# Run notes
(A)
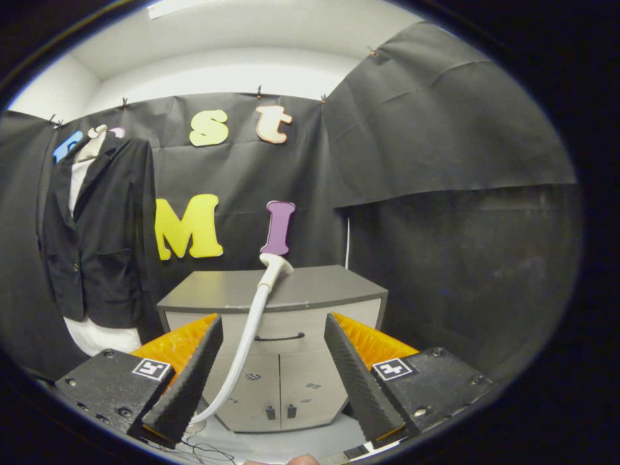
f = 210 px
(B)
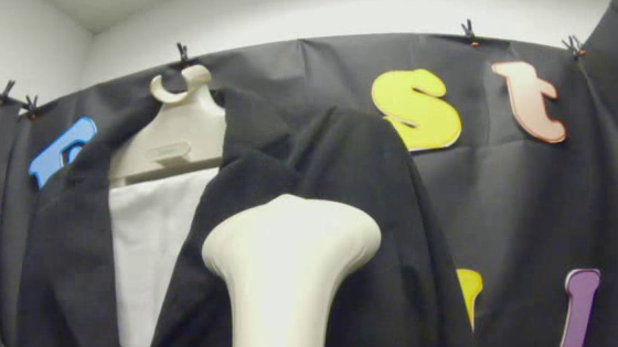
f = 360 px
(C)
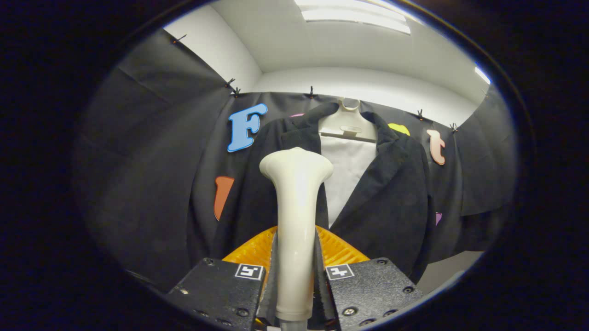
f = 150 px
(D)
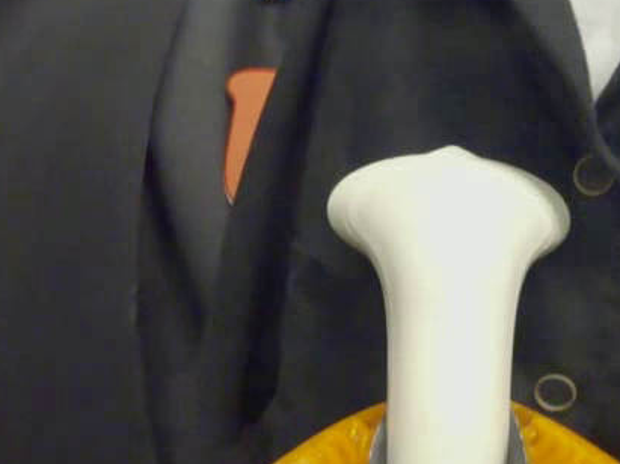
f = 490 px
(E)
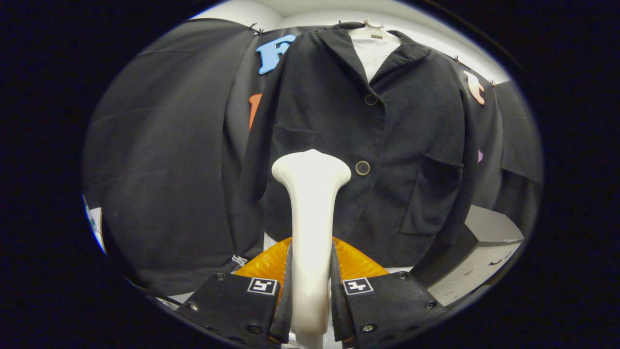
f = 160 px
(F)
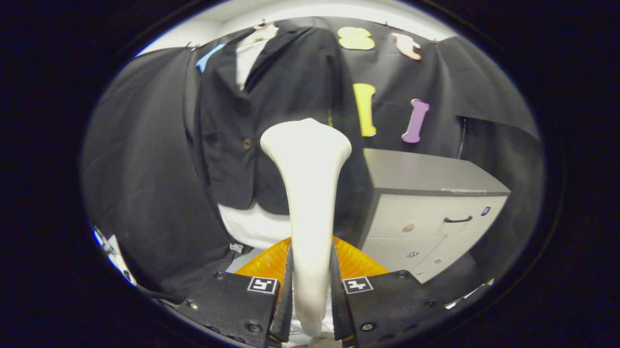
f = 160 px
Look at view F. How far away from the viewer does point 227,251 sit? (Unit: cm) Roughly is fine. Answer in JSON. {"value_cm": 115}
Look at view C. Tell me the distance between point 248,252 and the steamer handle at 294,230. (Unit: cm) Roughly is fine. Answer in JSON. {"value_cm": 4}
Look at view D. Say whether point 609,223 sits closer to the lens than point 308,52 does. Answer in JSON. {"value": true}
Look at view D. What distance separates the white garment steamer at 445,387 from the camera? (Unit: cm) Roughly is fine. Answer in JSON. {"value_cm": 12}
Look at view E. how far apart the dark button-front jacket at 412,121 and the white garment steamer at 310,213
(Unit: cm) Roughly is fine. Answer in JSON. {"value_cm": 21}
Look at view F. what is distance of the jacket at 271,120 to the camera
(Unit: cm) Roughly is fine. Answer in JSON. {"value_cm": 30}
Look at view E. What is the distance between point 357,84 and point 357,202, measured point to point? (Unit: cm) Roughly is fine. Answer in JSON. {"value_cm": 21}
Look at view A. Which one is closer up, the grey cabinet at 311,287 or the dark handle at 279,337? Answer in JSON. {"value": "dark handle"}
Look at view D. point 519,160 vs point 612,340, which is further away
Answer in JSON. {"value": "point 519,160"}
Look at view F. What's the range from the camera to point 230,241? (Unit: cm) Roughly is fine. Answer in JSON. {"value_cm": 119}
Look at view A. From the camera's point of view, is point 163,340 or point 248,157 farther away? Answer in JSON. {"value": "point 248,157"}
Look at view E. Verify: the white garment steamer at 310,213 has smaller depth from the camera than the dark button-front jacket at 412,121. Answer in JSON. {"value": true}
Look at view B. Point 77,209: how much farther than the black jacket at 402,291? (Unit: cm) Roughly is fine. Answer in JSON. {"value_cm": 4}
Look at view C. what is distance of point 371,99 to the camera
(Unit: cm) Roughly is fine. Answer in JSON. {"value_cm": 112}
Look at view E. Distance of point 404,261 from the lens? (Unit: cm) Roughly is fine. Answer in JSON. {"value_cm": 22}
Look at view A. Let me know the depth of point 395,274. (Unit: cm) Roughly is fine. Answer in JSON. {"value_cm": 71}
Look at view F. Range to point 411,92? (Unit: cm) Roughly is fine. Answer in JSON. {"value_cm": 60}
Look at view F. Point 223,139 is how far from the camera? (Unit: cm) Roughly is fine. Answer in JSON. {"value_cm": 33}
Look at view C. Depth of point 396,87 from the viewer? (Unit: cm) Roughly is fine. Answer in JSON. {"value_cm": 110}
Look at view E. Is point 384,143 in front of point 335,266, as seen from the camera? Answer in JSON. {"value": false}
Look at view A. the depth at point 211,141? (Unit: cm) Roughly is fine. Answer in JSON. {"value_cm": 83}
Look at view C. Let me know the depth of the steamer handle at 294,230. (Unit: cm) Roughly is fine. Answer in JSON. {"value_cm": 11}
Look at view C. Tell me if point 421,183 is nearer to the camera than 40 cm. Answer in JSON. {"value": true}
